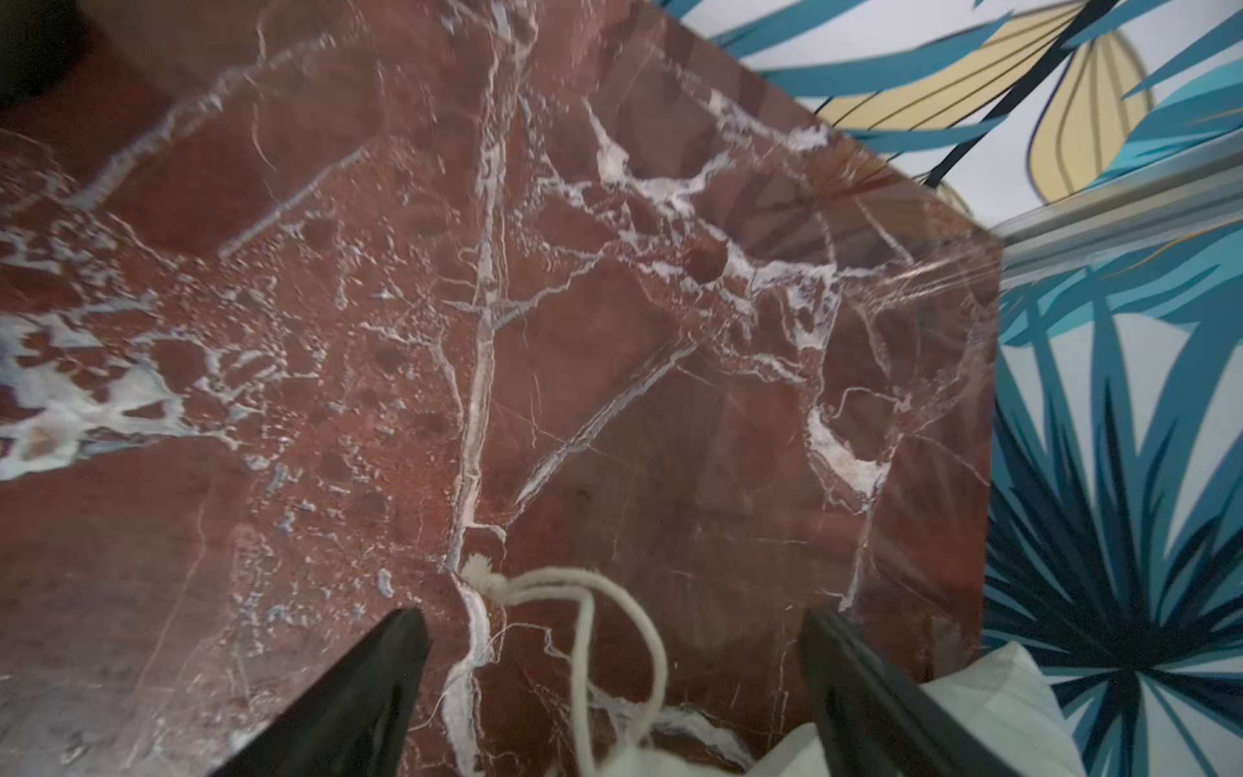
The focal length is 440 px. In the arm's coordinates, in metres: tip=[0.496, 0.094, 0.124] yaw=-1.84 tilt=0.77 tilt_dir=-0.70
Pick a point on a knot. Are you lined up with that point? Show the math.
Knot: at (481, 575)
Going straight down, the gripper lands at: (525, 559)
Offset right in the image ≈ -0.018 m
Offset up in the image ≈ -0.006 m
Image right, in the arm's axes = (cos(yaw), sin(yaw)) = (cos(-1.84), sin(-1.84)) = (-0.266, -0.964)
Image up, in the arm's axes = (-sin(yaw), cos(yaw)) = (0.964, -0.266)
Move = offset right × image right + offset up × image up = -0.018 × (-0.266, -0.964) + (-0.006) × (0.964, -0.266) = (-0.001, 0.019) m
Goal = tip + move = (0.496, 0.094) + (-0.001, 0.019) = (0.495, 0.113) m
Length of the move = √((-0.001)² + 0.019²) = 0.019 m
Lined up (within 0.02 m)? 0.019 < 0.02, so yes
